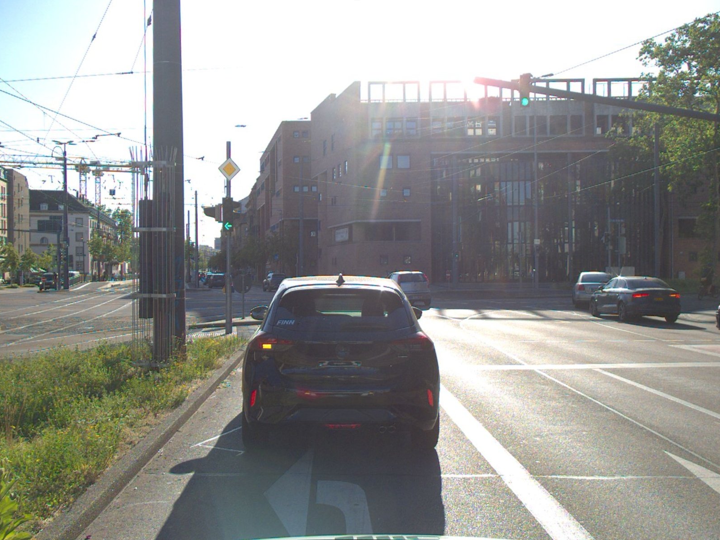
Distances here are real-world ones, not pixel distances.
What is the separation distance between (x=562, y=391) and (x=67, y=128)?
21.6 metres

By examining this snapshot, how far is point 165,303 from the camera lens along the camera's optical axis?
33.6 ft

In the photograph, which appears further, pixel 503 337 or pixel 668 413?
pixel 503 337

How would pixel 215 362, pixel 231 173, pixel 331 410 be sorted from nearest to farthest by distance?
1. pixel 331 410
2. pixel 215 362
3. pixel 231 173

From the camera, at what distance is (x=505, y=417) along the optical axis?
7.75 meters

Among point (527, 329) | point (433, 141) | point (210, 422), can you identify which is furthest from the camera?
point (433, 141)

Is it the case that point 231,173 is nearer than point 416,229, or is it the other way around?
point 231,173

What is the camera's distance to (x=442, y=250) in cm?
7477

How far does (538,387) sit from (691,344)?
7.37m

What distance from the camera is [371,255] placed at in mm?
74811

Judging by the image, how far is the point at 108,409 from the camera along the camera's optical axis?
23.5 ft

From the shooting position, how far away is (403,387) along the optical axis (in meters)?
5.81

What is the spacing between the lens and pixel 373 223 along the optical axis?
7921cm

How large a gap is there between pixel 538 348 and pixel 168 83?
8.55 meters

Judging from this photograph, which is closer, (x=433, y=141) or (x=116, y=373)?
(x=116, y=373)

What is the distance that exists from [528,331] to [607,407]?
34.4ft

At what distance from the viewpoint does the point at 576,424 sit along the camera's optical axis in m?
7.46

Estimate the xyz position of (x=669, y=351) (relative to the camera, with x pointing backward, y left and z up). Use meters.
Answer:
(-14.14, -5.99, -1.50)

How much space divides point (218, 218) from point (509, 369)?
9.13m

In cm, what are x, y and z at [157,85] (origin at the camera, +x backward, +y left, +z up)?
(-1080, 303, 262)

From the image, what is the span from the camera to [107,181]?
39.5 meters

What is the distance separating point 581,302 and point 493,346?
1699 centimetres

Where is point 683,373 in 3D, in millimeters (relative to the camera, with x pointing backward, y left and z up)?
(-11022, -4881, -1495)
